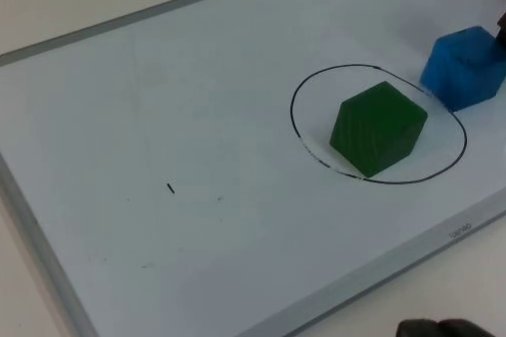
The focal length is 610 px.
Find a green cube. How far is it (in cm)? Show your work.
Position in the image: (379, 123)
Opposite edges: (347, 160), (405, 96)
Apparent size = √((405 - 347)² + (160 - 96)²) = 86 px
Actual size ≈ 6.8 cm
Distance = focal length × actual size / apparent size = 610 × 6.8 / 86 = 48.2 cm
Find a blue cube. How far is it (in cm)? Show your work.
Position in the image: (468, 66)
Opposite edges: (437, 40), (494, 96)
Apparent size = √((494 - 437)² + (96 - 40)²) = 80 px
Actual size ≈ 7.6 cm
Distance = focal length × actual size / apparent size = 610 × 7.6 / 80 = 58.0 cm
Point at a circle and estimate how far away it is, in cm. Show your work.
Position in the image: (437, 150)
Opposite edges: (296, 88), (453, 167)
Apparent size = √((453 - 296)² + (167 - 88)²) = 176 px
Actual size ≈ 15.7 cm
Distance = focal length × actual size / apparent size = 610 × 15.7 / 176 = 54.4 cm
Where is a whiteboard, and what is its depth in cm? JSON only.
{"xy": [191, 235], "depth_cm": 47.2}
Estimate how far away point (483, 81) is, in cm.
55.3
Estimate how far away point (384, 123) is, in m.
0.481
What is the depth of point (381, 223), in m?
0.481
